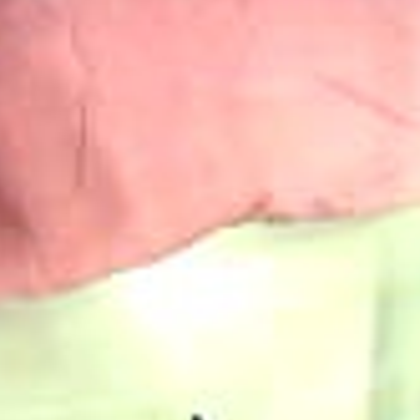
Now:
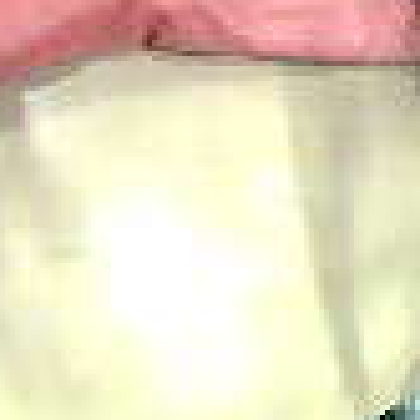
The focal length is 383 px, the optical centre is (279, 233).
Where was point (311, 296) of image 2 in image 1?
[359, 406]
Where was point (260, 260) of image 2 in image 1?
[325, 385]
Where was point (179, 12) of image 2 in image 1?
[300, 183]
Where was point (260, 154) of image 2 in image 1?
[342, 297]
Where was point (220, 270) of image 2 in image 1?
[292, 398]
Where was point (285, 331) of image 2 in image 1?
out of view
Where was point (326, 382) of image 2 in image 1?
out of view
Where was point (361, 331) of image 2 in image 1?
out of view
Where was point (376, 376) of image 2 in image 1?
out of view
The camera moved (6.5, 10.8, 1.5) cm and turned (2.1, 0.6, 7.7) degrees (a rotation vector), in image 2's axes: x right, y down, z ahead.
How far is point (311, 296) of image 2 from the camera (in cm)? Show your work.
Same point in image 1: (359, 406)
Lens distortion: too large to triangulate
Depth ≈ 30.8 cm
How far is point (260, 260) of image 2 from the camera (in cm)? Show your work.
Same point in image 1: (325, 385)
Lens distortion: too large to triangulate
Depth ≈ 27.8 cm
